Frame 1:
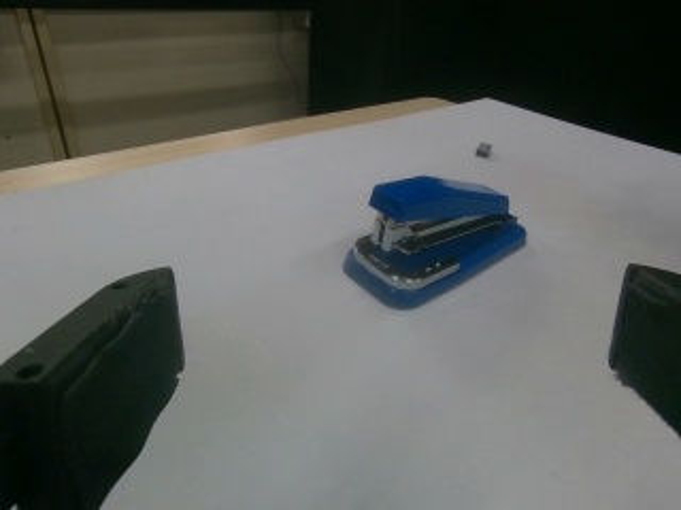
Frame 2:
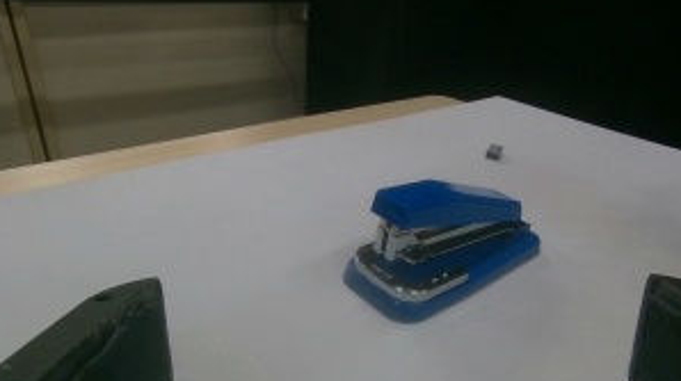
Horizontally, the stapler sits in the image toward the right.
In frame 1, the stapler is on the right.
